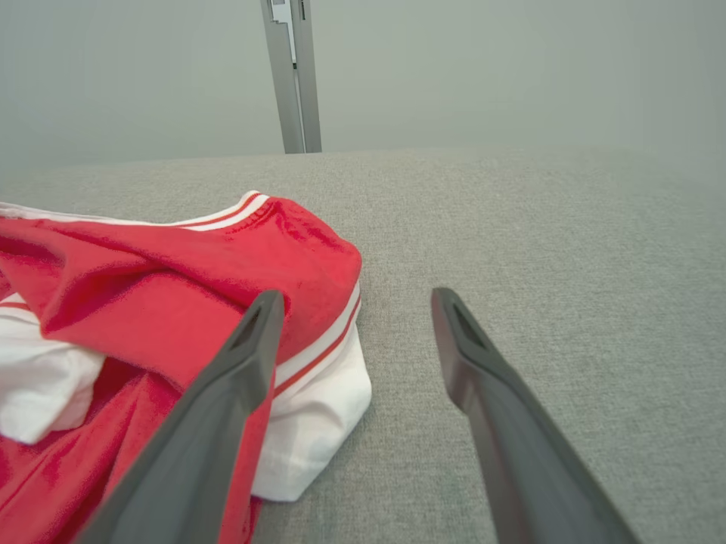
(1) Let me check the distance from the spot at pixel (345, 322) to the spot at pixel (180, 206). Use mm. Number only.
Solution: 206
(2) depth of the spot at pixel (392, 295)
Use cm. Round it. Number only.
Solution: 22
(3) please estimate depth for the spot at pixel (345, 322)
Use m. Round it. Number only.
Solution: 0.17
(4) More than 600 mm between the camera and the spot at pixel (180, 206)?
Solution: No.
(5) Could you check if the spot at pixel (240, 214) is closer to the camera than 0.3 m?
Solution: Yes.
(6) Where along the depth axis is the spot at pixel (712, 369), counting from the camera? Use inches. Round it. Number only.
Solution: 7
